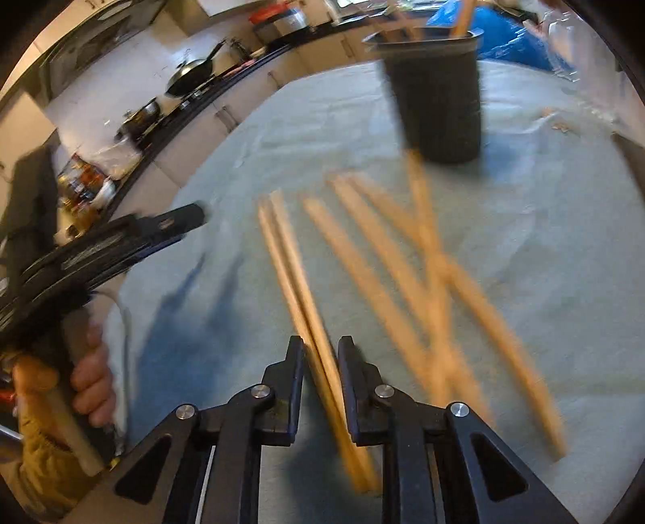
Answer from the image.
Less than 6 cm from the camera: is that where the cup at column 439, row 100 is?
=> No.
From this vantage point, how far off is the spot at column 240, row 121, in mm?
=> About 983 mm.
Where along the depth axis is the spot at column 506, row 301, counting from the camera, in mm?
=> About 95 mm.
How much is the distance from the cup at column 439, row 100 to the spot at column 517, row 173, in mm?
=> About 76 mm.
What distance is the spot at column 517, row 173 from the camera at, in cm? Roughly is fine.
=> About 12 cm.
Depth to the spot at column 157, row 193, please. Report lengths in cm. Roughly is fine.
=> About 79 cm.
